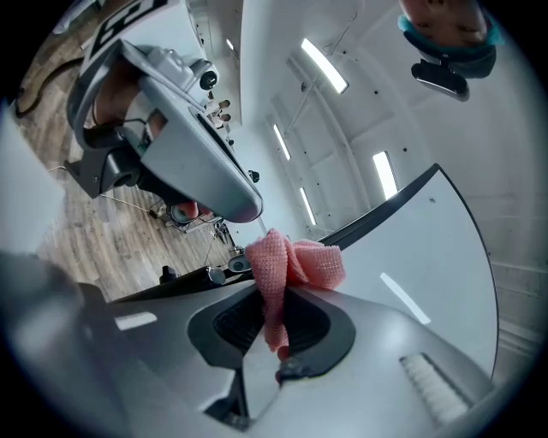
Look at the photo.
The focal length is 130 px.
**Which is closer to the camera if you compare pixel column 353, row 178 and pixel column 187, row 230?**
pixel column 187, row 230

**Length of the straight line joining pixel column 332, row 186 and pixel column 377, row 177? Give it in cm. Leave out the unit.**
122

**Out of pixel column 332, row 186 and pixel column 381, row 174, which one is the farther away?**
pixel column 332, row 186

**What's the distance to pixel column 348, row 166 from the camera position? Give it in cm. Leave out the unit.**
231

**What distance is pixel column 193, row 230 from the camera at? Give it in cm. Leave out the unit.**
212

